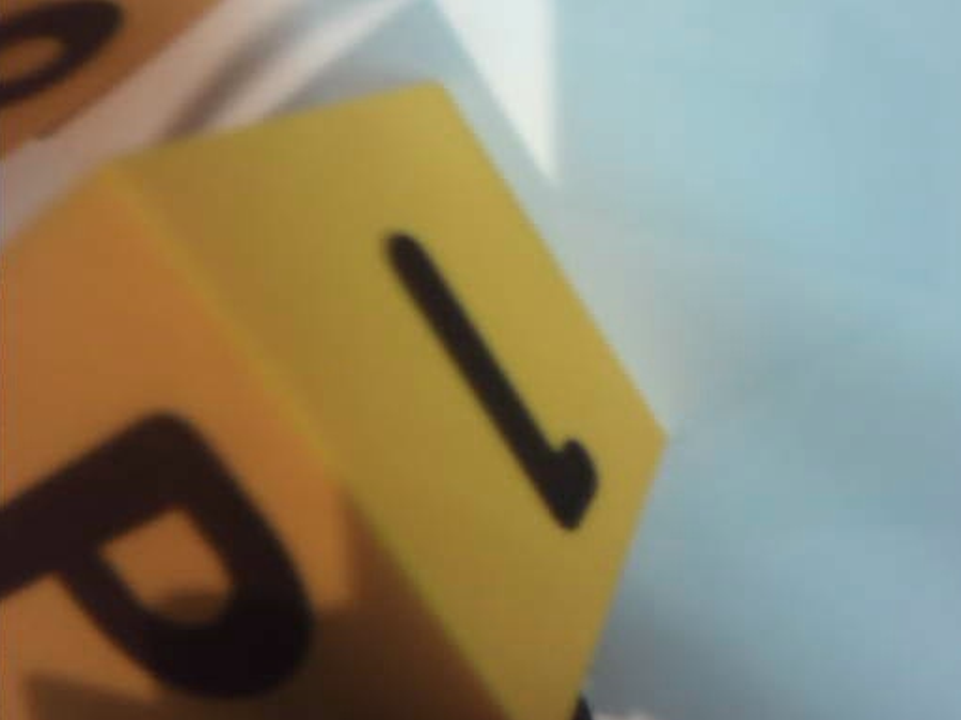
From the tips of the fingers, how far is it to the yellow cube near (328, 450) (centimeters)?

My estimate: 4.6 centimeters.

